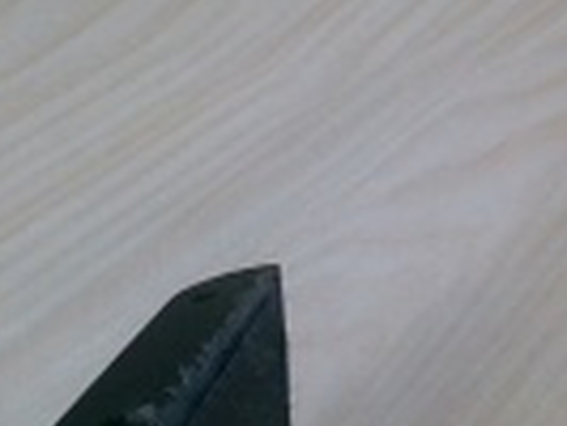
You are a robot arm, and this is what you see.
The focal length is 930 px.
Q1. Note to self: check how much farther pixel (x=185, y=6) is from the camera than pixel (x=168, y=381).
A1. Roughly 21.0cm

Q2. I need the actual distance from pixel (x=185, y=6) to pixel (x=83, y=31), not the on-screen one.
A2. Roughly 2.9cm

Q3. Tell me the distance from the viewpoint to pixel (x=31, y=359).
A3. Roughly 23.1cm

Q4. is pixel (x=535, y=112) further away than 60cm from cam
A4. No

Q5. Can you measure pixel (x=462, y=91) to pixel (x=535, y=112)?
A5. Roughly 2.3cm

